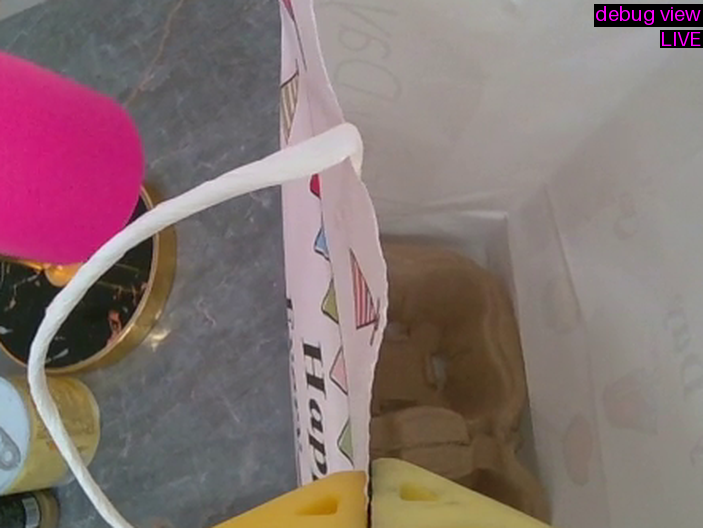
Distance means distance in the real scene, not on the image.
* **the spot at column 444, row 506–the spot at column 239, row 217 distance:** 37 cm
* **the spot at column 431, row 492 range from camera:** 8 cm
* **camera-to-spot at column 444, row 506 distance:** 8 cm
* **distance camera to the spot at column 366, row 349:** 9 cm
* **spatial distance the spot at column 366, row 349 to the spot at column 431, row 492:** 2 cm
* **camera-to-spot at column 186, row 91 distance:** 46 cm
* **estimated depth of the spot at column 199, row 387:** 41 cm
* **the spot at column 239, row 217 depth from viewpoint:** 43 cm
